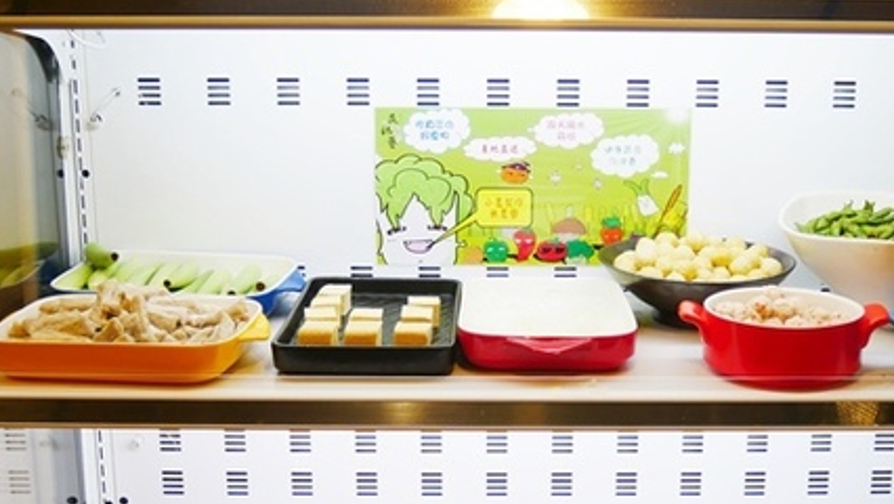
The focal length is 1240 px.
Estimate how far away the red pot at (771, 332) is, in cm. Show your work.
Edge pixels: (680, 316), (889, 316)
True size ~ 23.0 cm
Apparent size = 889 - 680 = 209 px
Depth = focal length * true size / apparent size = 1240 * 23.0 / 209 = 136.5 cm
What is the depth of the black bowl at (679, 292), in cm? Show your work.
Edge pixels: (601, 261), (797, 262)
True size ~ 24.4 cm
Apparent size = sqrt((797 - 601)**2 + (262 - 261)**2) = 196 px
Depth = focal length * true size / apparent size = 1240 * 24.4 / 196 = 154.4 cm
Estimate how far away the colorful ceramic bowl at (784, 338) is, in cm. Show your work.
Edge pixels: (679, 316), (889, 316)
True size ~ 23.0 cm
Apparent size = 889 - 679 = 210 px
Depth = focal length * true size / apparent size = 1240 * 23.0 / 210 = 135.8 cm
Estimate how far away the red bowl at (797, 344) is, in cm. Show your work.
Edge pixels: (680, 316), (889, 316)
True size ~ 23.0 cm
Apparent size = 889 - 680 = 209 px
Depth = focal length * true size / apparent size = 1240 * 23.0 / 209 = 136.5 cm
